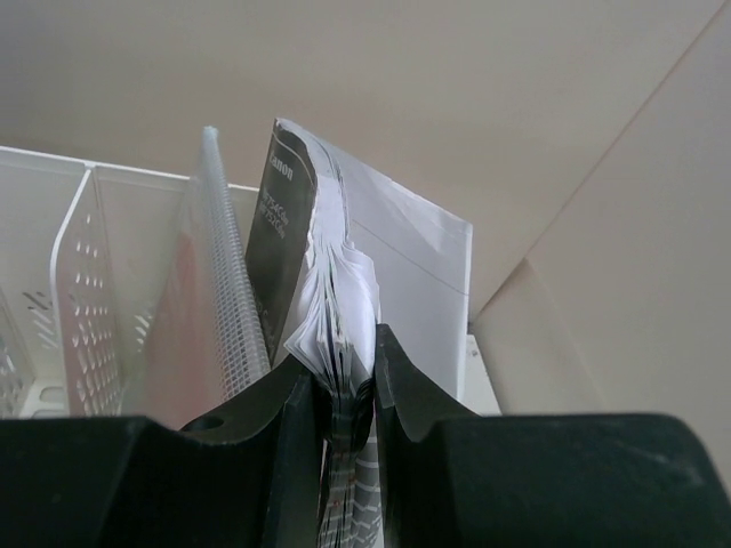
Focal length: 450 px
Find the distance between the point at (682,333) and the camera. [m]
The point at (682,333) sits about 0.378 metres away.
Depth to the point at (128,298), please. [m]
Around 0.352 metres.
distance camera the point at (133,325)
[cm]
Around 37.4 centimetres.
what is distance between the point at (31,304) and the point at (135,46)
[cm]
Looks like 21.8 centimetres.
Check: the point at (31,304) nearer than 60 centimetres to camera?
Yes
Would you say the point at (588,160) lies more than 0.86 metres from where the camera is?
No
